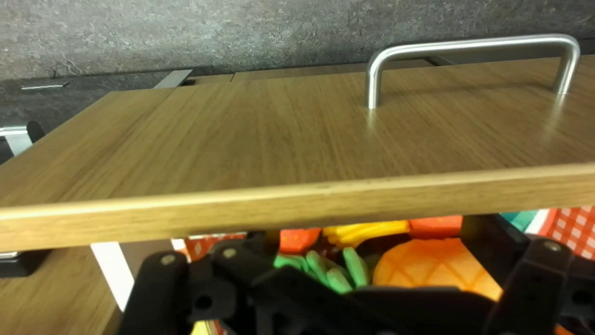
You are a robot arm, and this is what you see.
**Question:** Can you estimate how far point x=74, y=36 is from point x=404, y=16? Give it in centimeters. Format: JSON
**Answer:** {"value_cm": 86.0}

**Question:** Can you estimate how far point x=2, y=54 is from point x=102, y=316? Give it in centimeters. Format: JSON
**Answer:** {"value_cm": 101.5}

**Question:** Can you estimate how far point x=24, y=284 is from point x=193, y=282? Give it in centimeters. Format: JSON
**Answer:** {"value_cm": 24.2}

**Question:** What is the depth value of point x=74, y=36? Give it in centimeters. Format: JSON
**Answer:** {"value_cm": 88.4}

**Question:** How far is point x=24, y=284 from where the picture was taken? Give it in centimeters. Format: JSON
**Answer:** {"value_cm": 26.0}

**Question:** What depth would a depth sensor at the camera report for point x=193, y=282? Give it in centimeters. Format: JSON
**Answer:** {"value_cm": 10.4}

